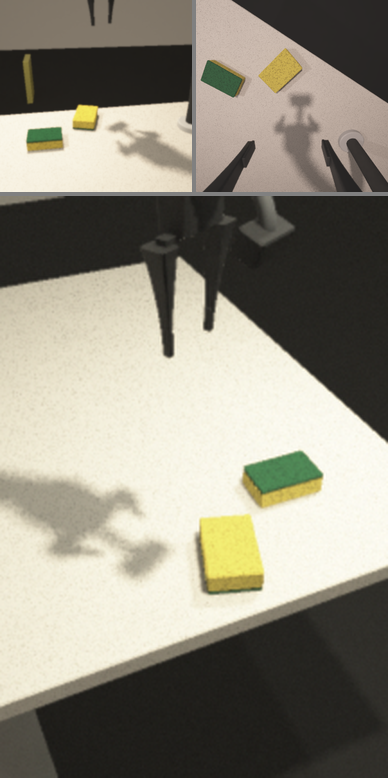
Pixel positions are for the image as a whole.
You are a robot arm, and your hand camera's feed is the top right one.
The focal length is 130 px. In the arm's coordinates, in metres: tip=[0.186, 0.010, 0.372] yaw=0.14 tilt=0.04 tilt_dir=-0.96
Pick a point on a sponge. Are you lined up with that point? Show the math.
Sponge: at (280, 71)
Where the gripper would land: (292, 81)
Offset right in the picture ≈ -0.033 m
Offset up in the picture ≈ 0.035 m
Picture right, in the arm's axes = (cos(yaw), sin(yaw)) = (cos(0.14), sin(0.14)) = (0.990, 0.140)
Picture up, in the arm's axes = (-sin(yaw), cos(yaw)) = (-0.140, 0.990)
Move = offset right * picture right + offset up * picture up = -0.033 * (0.990, 0.140) + 0.035 * (-0.140, 0.990) = (-0.038, 0.030) m
Target = tip + move = (0.186, 0.010) + (-0.038, 0.030) = (0.148, 0.040) m
Length of the move = sqrt((-0.038)^2 + 0.030^2) = 0.048 m
Lined up (within 0.02 m)? 0.048 >= 0.02, so no
